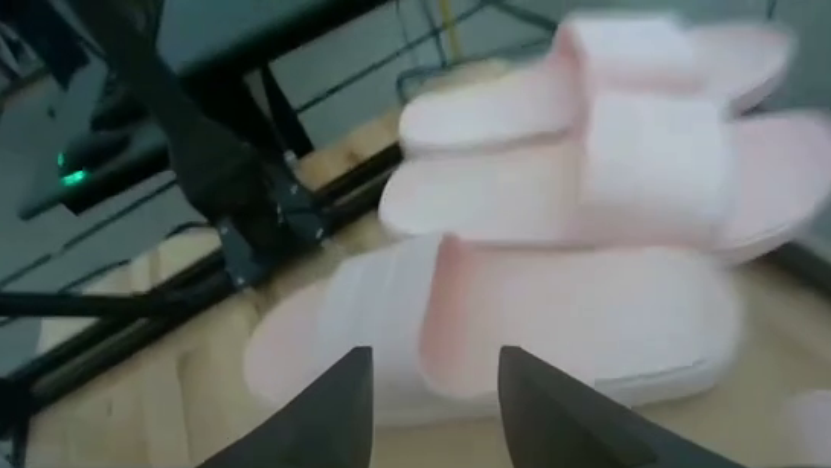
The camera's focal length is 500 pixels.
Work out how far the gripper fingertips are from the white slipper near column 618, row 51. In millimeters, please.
Roughly 279 millimeters.
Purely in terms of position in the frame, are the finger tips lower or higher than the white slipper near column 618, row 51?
Lower.
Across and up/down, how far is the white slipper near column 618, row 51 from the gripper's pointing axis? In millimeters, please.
127 millimeters to the right; 80 millimeters up.
